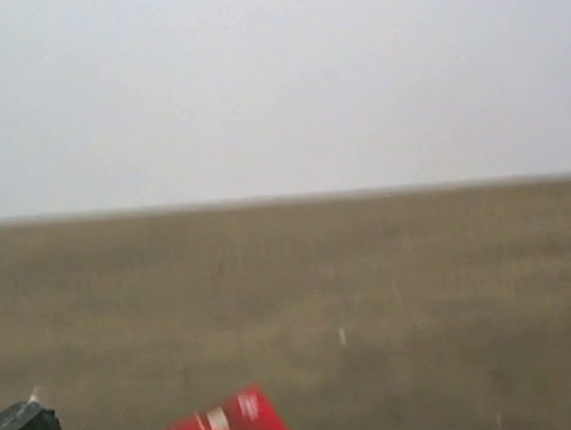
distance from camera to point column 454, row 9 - 43.7 cm
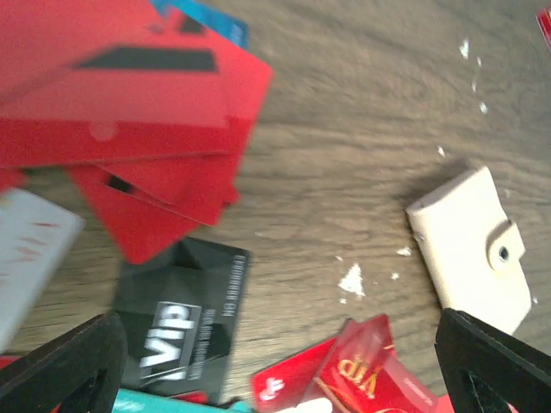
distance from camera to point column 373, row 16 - 20.6 cm
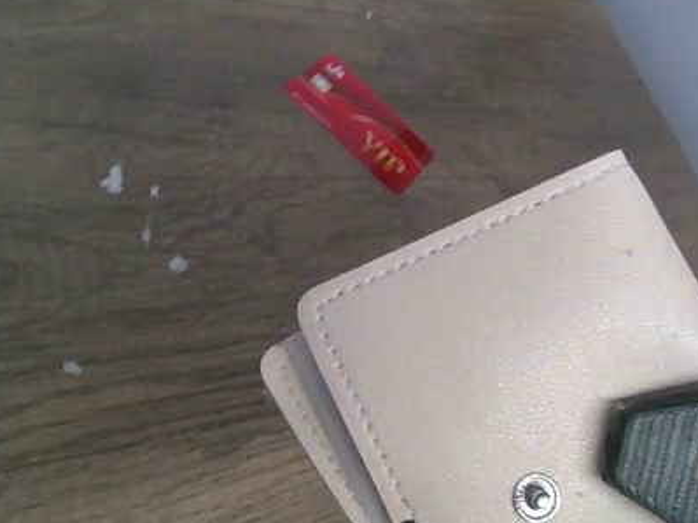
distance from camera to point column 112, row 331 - 26.3 cm
